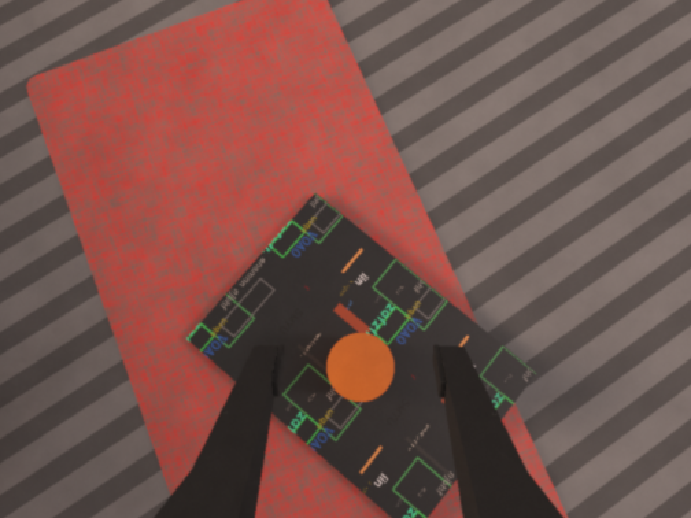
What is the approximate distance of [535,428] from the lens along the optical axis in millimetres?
438

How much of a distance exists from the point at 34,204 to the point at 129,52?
15.0 cm

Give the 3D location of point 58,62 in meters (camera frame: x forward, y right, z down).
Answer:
(0.484, -0.243, -0.167)

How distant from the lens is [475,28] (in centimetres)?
49.9

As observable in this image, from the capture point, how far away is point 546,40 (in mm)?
498

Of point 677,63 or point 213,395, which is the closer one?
point 213,395

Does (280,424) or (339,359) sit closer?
(339,359)

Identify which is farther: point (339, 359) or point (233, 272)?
point (233, 272)

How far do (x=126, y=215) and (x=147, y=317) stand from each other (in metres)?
0.084

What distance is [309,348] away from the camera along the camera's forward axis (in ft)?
1.414

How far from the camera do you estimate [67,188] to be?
1.518ft

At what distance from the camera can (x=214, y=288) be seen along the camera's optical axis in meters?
0.451

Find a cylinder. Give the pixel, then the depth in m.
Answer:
[361,367], 0.343 m

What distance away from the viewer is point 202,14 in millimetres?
495

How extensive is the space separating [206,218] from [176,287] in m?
0.060

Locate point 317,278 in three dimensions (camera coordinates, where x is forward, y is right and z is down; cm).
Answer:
(44.1, -2.2, 1.5)

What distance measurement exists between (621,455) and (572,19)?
0.367 meters

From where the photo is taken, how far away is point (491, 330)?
451 mm

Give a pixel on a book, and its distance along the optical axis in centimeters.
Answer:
(331, 302), 43.8 centimeters
